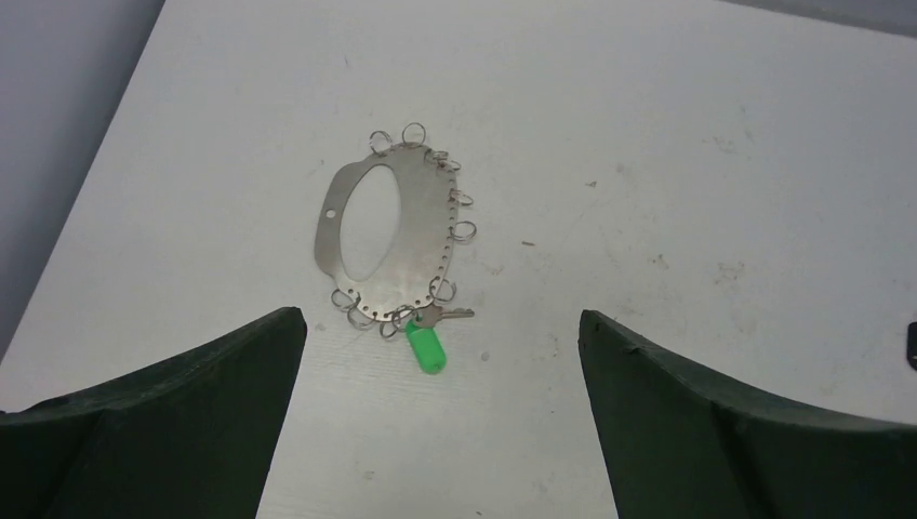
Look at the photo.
What's the fingertip-to-target distance if the target is the small silver key at (x=430, y=314) (centimetres)? No need to be exact. Write numbers in words. twenty-five centimetres
